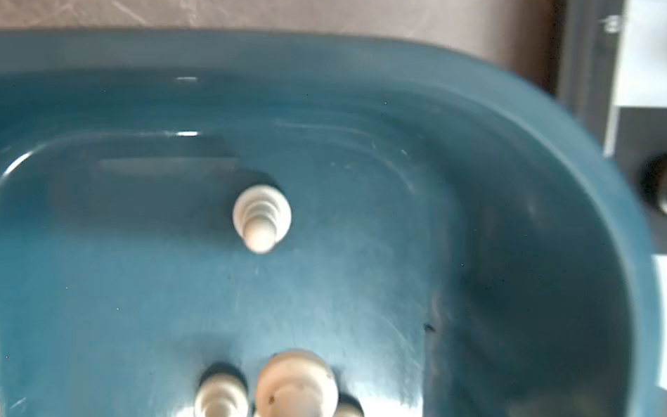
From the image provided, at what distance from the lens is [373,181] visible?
0.131m

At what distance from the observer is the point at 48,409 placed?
138mm

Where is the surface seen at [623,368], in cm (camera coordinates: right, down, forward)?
(4.7, 2.4, 8.3)

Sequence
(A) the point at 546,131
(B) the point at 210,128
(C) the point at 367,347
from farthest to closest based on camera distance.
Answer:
(C) the point at 367,347
(B) the point at 210,128
(A) the point at 546,131

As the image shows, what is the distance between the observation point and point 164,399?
14.2 cm

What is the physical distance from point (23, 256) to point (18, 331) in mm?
22

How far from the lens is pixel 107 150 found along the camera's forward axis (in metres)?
0.121

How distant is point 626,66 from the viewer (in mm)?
118

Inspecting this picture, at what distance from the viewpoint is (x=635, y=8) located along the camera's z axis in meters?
0.115

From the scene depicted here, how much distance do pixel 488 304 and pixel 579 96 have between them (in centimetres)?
5.2

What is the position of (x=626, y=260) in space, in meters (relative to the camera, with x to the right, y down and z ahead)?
(0.044, 0.007, 0.077)

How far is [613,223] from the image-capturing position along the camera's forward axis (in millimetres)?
75

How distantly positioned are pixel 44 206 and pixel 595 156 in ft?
0.421

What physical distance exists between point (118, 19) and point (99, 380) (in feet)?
0.321

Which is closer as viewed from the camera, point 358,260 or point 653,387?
point 653,387

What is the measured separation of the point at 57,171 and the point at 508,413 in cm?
12.8

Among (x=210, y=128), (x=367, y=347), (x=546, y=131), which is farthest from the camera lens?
(x=367, y=347)

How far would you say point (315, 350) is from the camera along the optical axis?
0.470 ft

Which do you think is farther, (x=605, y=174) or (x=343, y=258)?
(x=343, y=258)

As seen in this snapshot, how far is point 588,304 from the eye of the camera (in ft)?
0.288

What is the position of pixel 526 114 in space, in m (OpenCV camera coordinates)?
(0.027, -0.013, 0.070)

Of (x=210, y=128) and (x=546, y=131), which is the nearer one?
(x=546, y=131)

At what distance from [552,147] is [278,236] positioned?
0.076 meters
